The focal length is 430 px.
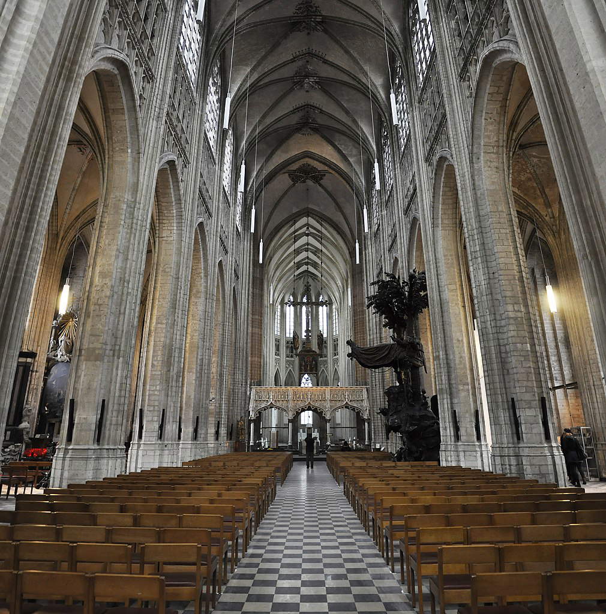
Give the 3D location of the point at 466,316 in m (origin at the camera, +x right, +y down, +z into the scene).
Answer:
(4.85, 0.28, 12.72)

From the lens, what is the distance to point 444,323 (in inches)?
498

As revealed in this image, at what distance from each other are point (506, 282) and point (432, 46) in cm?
865

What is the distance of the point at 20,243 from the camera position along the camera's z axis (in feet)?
19.0

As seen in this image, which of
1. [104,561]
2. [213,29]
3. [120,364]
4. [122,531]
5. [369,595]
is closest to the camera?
[104,561]

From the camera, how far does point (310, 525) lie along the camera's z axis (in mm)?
7043

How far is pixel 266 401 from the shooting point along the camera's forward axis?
2638 cm

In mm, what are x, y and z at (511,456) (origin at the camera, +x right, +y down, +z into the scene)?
(4033, 2884, 8297)

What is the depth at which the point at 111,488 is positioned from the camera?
18.9 feet

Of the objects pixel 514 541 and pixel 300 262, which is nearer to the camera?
pixel 514 541

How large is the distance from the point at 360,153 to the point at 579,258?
2232 cm

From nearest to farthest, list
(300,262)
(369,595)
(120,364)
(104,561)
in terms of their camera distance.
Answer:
(104,561)
(369,595)
(120,364)
(300,262)

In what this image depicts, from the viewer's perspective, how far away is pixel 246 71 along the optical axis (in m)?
20.3

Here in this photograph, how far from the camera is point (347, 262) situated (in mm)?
35094

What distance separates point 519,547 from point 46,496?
478cm

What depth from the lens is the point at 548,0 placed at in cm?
593

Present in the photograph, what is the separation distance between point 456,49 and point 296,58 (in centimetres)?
1218

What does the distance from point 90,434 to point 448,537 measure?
7.43 meters

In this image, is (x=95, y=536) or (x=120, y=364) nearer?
(x=95, y=536)

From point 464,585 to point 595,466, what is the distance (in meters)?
14.2

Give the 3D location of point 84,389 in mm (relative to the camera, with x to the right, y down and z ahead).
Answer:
(-4426, 1669, 8680)

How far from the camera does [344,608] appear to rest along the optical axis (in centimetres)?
350

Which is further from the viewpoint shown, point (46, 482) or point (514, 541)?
point (46, 482)
